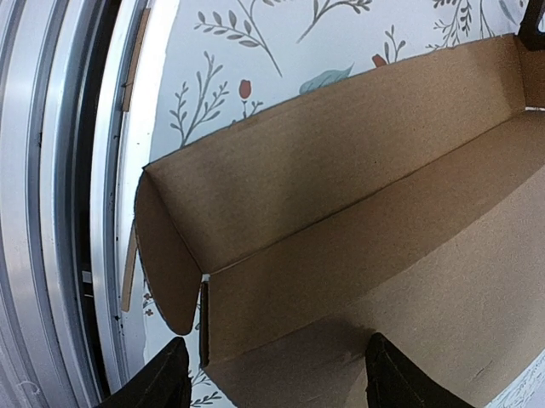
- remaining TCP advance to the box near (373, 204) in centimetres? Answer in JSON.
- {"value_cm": 5.6}
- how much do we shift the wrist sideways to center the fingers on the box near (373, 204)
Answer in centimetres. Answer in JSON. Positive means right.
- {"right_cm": 4.6}
